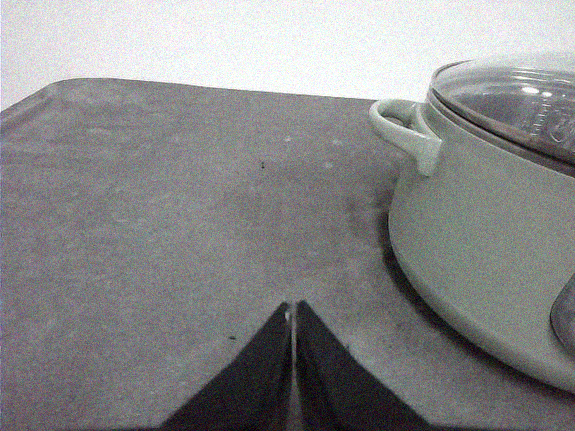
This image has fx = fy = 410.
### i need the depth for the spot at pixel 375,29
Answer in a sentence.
Measured from the camera, the spot at pixel 375,29 is 66.9 cm away.

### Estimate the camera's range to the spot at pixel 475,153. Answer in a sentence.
From the lens, the spot at pixel 475,153 is about 21.6 cm away.

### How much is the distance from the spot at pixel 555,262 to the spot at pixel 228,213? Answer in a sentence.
The estimated distance from the spot at pixel 228,213 to the spot at pixel 555,262 is 26.6 cm.

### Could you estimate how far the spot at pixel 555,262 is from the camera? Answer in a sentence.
The spot at pixel 555,262 appears at a camera distance of 19.5 cm.

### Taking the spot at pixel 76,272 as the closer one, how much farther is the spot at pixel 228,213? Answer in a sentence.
The range offset of the spot at pixel 228,213 beyond the spot at pixel 76,272 is 8.3 cm.

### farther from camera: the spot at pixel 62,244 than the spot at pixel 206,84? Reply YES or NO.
NO

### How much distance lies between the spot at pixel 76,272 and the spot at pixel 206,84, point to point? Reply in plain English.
Straight-line distance, the spot at pixel 76,272 to the spot at pixel 206,84: 49.2 cm.

